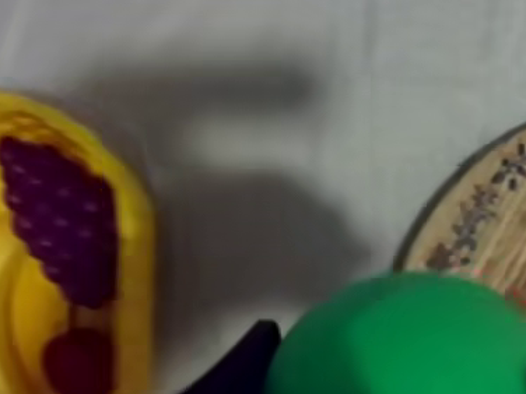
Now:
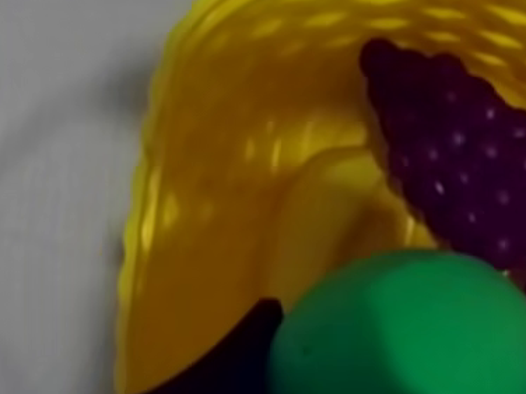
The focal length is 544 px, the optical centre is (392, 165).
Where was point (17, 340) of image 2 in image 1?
out of view
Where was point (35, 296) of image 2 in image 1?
out of view
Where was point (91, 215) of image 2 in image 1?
out of view
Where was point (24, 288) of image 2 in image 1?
out of view
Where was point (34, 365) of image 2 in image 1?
out of view
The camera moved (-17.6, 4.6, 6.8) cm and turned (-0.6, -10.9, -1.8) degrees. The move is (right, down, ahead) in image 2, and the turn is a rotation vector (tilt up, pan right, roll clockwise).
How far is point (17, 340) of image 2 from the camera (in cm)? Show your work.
In image 1: out of view, so can't triangulate
Depth ≈ 30.2 cm
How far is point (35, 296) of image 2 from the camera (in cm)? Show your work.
In image 1: out of view, so can't triangulate
Depth ≈ 30.1 cm
